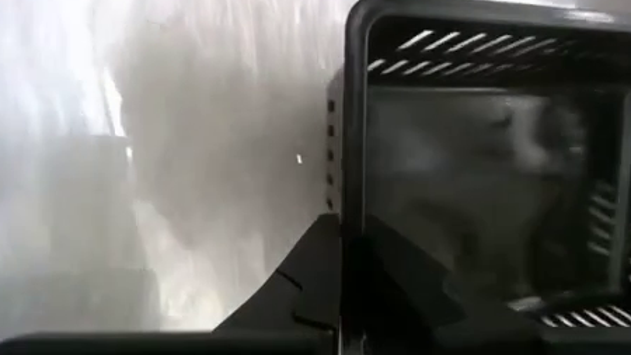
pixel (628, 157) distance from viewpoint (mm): 191
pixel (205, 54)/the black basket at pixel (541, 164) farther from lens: black basket at pixel (541, 164)
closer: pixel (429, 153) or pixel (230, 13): pixel (230, 13)
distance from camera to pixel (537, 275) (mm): 191
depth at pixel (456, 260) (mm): 181
